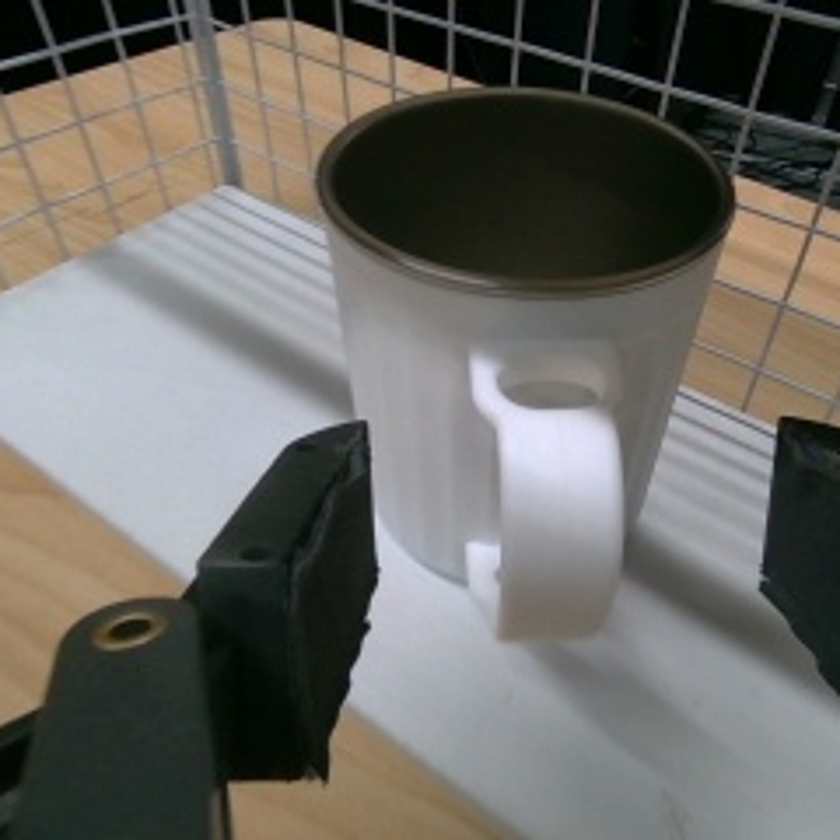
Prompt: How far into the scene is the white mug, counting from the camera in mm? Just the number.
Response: 211

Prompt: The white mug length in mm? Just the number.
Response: 124

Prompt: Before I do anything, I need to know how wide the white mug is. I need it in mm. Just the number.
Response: 75

